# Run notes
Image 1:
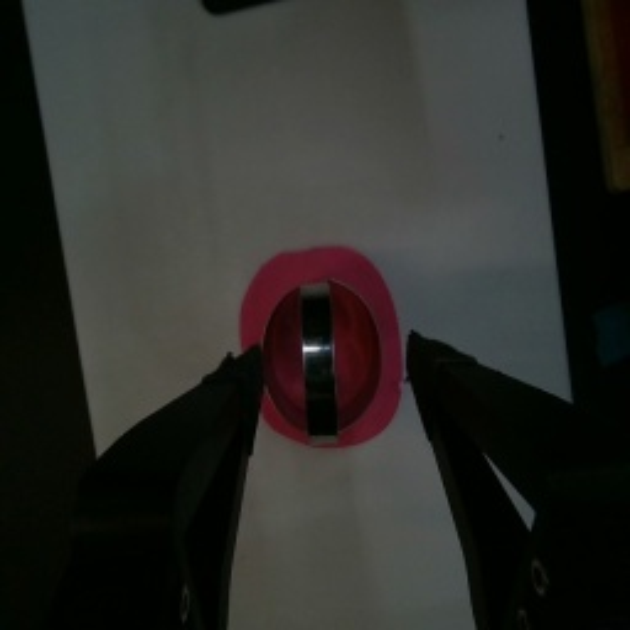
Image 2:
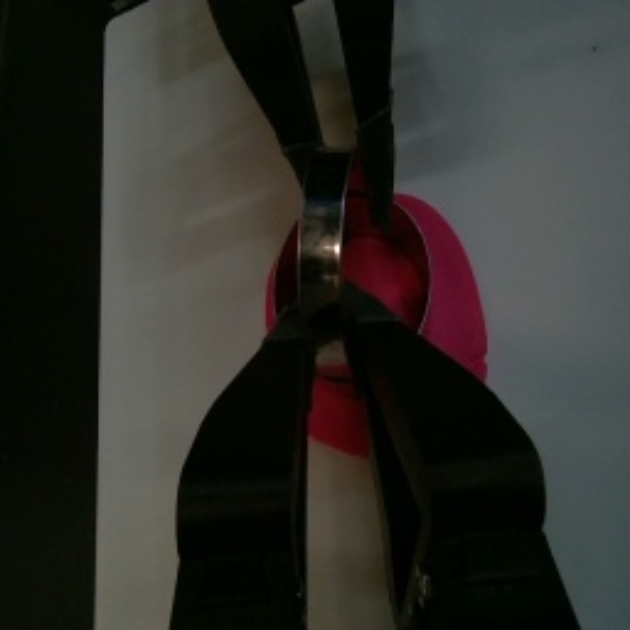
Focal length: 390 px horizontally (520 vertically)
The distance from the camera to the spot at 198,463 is 7.5 centimetres.
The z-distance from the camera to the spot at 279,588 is 6.8 centimetres.
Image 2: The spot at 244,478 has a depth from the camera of 7.3 centimetres.
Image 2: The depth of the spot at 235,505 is 7.0 centimetres.
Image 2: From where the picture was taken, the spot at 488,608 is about 6.2 centimetres away.
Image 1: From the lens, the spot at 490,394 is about 9.4 centimetres away.
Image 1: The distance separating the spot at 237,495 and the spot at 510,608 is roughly 7.3 centimetres.
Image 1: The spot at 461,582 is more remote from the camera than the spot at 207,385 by 12.9 centimetres.
